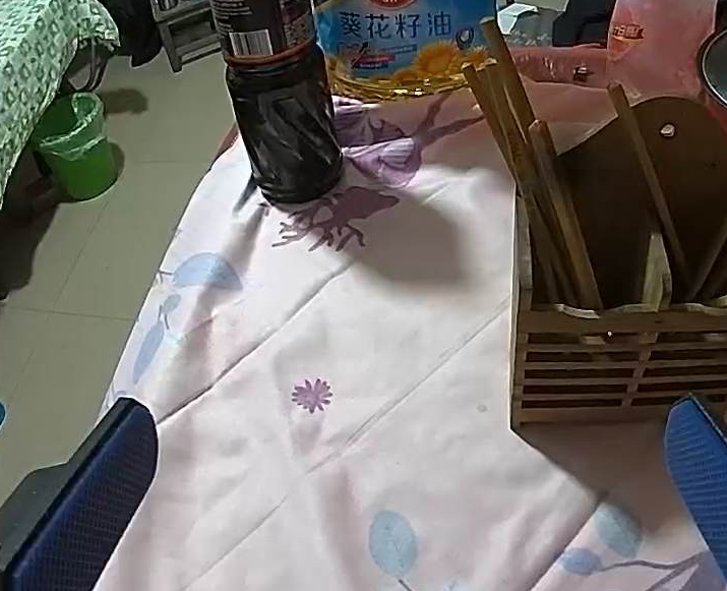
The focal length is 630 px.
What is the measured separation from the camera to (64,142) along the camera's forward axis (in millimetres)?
1590

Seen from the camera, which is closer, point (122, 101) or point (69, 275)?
point (69, 275)

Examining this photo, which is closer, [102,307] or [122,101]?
[102,307]

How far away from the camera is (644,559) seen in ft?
1.012

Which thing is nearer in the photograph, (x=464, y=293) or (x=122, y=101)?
(x=464, y=293)

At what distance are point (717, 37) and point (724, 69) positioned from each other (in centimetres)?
4.9

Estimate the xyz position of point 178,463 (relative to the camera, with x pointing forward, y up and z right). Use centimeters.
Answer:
(38.1, -10.9, -11.9)

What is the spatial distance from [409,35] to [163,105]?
5.888ft

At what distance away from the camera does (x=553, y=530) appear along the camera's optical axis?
330mm

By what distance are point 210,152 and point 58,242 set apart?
21.21 inches

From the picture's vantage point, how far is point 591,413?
35.2 cm

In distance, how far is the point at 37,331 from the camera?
4.807ft

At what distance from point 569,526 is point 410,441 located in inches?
4.33

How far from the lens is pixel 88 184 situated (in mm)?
1727

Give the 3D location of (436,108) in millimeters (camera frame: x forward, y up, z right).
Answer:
(531, 164, 64)

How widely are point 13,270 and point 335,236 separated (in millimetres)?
1493

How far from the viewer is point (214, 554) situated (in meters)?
0.344

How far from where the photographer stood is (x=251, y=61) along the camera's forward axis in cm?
42.5

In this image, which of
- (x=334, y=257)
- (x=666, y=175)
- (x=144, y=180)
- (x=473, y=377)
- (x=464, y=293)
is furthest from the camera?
(x=144, y=180)

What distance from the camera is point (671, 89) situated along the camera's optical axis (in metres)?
0.497

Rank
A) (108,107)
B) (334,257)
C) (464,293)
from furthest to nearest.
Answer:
(108,107), (334,257), (464,293)

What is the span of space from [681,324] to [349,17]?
14.16 inches

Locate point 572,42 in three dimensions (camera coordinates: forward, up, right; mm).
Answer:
(1095, 488, 404)
